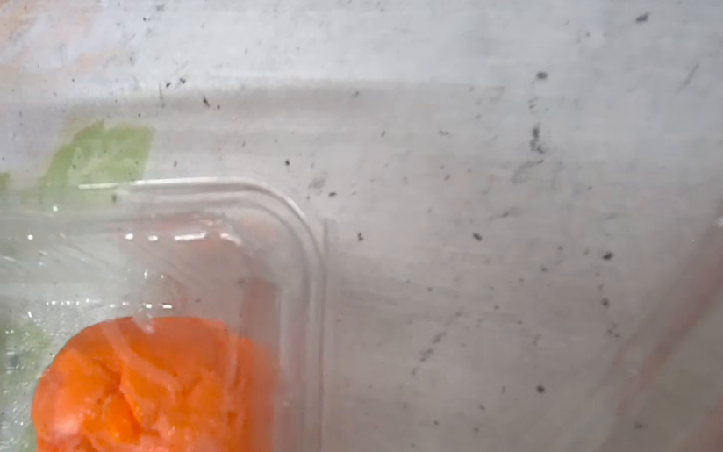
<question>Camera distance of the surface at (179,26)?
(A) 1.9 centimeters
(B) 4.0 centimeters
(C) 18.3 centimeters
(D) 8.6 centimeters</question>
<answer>C</answer>
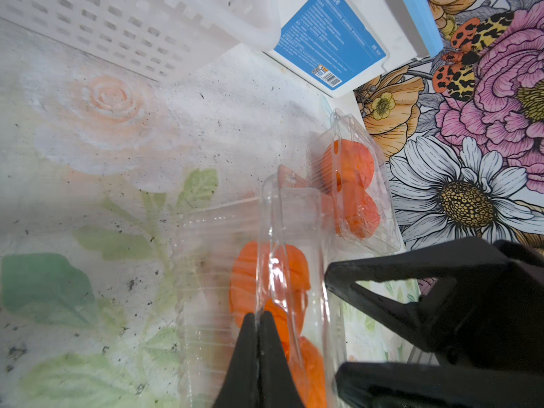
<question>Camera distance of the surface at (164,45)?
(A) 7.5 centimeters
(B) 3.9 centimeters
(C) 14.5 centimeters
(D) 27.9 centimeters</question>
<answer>C</answer>
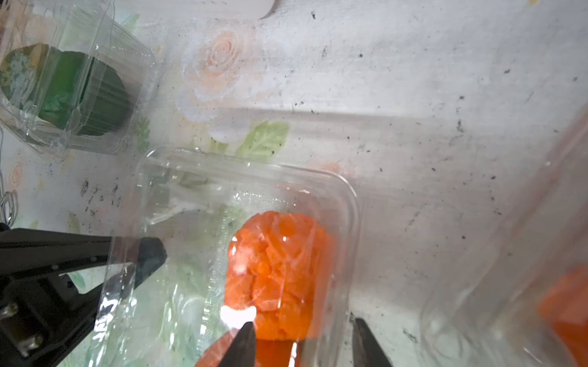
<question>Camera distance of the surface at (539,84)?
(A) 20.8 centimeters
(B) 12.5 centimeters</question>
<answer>B</answer>
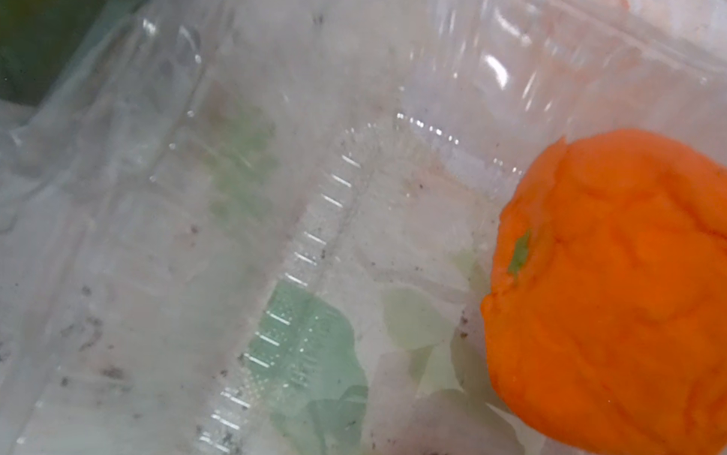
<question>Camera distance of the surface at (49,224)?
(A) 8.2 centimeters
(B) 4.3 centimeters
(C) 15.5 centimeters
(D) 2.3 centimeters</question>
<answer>C</answer>
